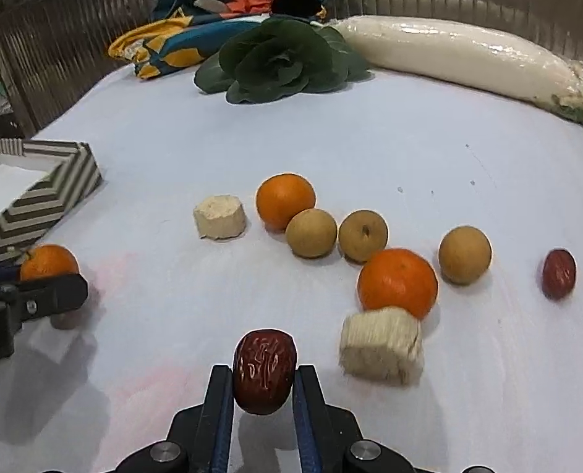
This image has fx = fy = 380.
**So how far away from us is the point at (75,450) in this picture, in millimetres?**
Approximately 121 millimetres.

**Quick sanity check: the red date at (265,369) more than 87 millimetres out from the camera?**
Yes

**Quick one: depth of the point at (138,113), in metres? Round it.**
It's roughly 0.38 metres from the lens.

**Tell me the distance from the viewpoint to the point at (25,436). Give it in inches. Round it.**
The point at (25,436) sits about 5 inches away.

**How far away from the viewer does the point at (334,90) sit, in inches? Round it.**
The point at (334,90) sits about 14 inches away.

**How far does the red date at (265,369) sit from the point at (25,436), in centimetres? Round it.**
~12 centimetres

